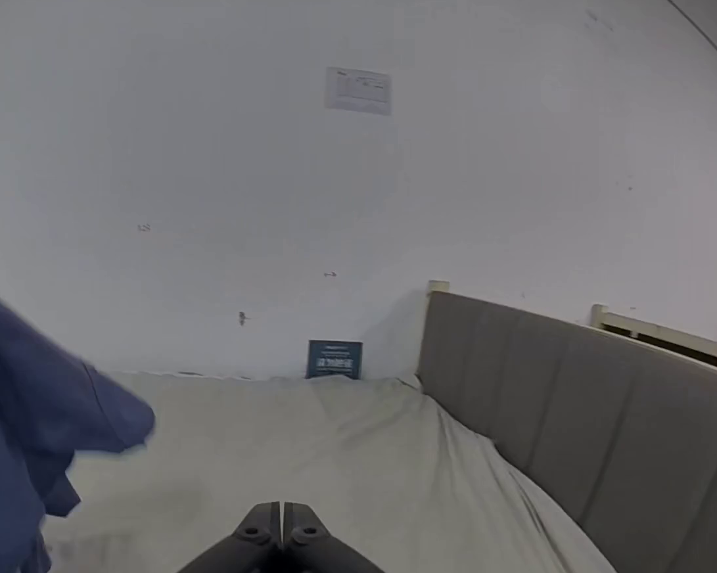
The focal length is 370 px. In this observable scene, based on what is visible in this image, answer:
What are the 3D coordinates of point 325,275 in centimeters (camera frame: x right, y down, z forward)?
(-10.4, -3.5, 119.9)

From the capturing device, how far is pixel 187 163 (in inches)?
42.47

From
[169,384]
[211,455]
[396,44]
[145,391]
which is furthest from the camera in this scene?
[396,44]

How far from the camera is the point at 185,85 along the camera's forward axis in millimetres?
1057

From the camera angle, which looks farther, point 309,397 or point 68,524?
point 309,397

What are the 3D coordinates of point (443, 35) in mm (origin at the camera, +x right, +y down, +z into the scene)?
(363, -966, 1235)

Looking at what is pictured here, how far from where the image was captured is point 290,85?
113.5 cm

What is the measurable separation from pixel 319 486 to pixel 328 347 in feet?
2.27

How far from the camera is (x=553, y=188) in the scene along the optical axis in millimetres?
1370

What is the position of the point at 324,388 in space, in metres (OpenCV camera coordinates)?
(-0.096, 0.293, 1.050)

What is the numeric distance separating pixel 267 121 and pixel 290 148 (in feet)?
0.39

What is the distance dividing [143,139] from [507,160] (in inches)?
50.04

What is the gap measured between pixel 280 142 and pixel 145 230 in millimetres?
518

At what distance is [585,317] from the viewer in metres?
1.45

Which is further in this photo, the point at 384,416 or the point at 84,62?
the point at 84,62

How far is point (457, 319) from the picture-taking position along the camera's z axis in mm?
966

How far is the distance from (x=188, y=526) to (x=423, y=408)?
2.111 feet

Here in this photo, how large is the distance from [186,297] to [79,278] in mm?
396

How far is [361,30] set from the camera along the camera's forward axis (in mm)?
1171

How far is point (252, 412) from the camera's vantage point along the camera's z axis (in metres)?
0.81

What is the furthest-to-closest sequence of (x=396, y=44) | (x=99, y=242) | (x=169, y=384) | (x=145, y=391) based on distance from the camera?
(x=396, y=44), (x=99, y=242), (x=169, y=384), (x=145, y=391)

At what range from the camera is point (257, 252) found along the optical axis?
45.17 inches

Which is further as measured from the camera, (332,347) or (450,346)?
(332,347)
